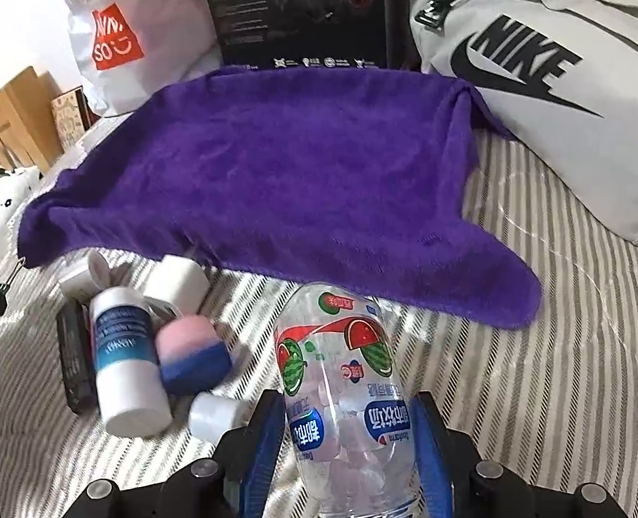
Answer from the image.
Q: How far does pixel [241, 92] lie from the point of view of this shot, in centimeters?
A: Approx. 33.4cm.
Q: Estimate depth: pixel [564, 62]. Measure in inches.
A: Approx. 6.5in.
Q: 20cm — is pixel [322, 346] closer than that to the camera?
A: Yep.
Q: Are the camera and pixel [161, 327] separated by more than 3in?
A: Yep.
